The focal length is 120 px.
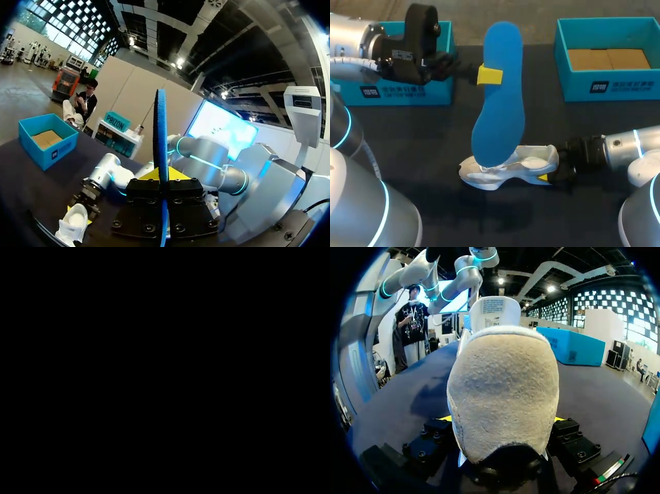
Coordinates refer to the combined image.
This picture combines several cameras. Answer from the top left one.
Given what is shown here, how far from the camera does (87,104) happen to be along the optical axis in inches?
69.88

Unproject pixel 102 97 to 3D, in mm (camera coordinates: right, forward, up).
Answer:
(-1371, 2252, 554)

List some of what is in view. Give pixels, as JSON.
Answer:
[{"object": "shoebox", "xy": [44, 140]}, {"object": "insole", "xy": [161, 131]}, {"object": "shoe", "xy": [73, 229]}]

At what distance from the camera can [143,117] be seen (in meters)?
2.232

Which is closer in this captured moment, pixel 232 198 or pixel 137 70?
pixel 232 198

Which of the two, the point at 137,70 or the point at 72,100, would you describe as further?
the point at 72,100

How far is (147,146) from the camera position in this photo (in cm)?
223.0

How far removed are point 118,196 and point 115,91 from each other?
2163 millimetres

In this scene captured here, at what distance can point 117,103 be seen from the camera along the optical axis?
2259 mm

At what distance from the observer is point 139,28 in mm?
4685

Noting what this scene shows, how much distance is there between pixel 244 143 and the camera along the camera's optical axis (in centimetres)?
151.4

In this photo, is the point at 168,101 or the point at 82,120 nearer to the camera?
the point at 82,120

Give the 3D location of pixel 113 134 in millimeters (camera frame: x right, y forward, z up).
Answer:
(-829, 1766, -171)

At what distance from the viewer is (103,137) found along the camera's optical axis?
5.734ft

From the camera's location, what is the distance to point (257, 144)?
415mm

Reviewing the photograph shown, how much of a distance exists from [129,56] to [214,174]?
26.812 feet

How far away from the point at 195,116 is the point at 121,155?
151.6 cm

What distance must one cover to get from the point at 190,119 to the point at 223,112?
2.144ft
